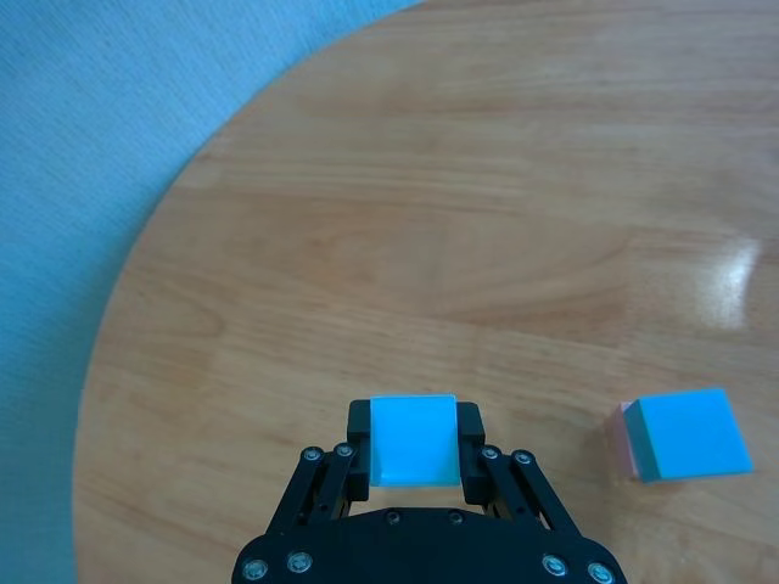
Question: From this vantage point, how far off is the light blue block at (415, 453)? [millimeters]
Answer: 156

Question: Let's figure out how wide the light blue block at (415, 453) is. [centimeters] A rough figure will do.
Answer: 3

